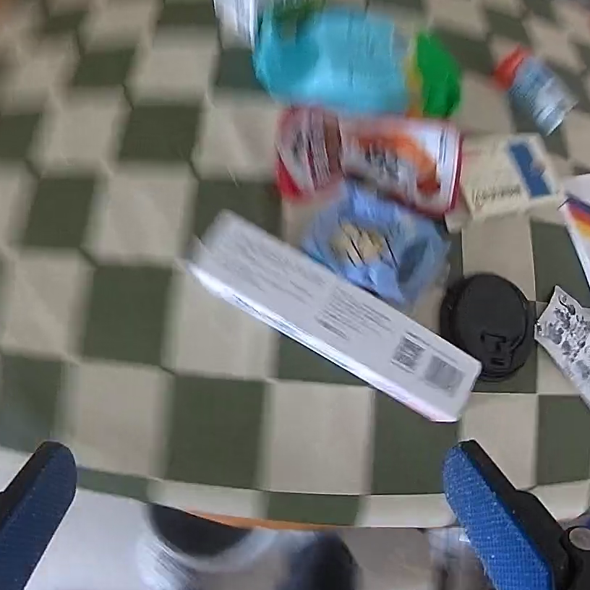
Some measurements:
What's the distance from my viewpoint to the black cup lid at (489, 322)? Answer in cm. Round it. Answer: 29
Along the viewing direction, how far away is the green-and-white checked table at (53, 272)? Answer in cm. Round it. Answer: 30
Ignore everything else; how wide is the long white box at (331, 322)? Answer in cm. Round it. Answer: 5
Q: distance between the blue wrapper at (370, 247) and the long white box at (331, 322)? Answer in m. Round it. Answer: 0.06
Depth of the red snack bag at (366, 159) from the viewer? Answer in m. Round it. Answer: 0.31
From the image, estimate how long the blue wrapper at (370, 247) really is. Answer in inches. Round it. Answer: 4
